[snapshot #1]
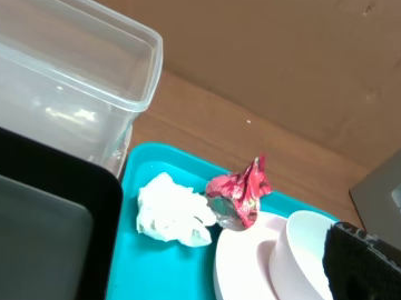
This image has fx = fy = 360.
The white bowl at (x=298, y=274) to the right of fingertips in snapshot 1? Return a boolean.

true

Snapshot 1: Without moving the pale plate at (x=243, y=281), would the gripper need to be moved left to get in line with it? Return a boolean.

false

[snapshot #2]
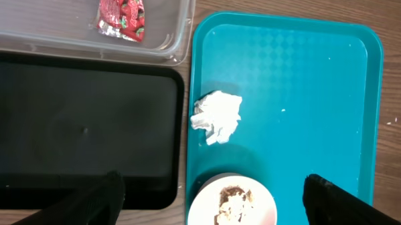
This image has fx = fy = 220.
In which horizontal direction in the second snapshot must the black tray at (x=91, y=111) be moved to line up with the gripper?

right

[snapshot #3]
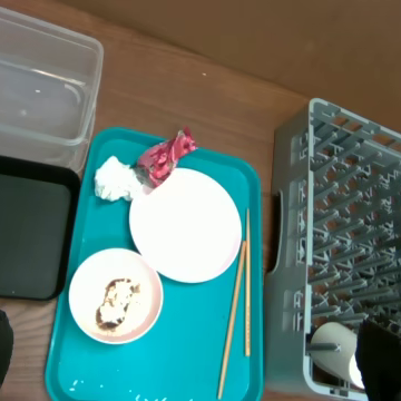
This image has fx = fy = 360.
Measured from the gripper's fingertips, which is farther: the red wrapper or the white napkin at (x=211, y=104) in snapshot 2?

the red wrapper

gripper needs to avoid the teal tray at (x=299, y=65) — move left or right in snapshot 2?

left

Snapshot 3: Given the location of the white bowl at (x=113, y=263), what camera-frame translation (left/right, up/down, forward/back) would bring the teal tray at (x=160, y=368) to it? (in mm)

left 63 millimetres / up 144 millimetres / back 2 millimetres

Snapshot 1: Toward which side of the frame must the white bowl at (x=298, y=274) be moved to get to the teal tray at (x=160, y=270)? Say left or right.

left

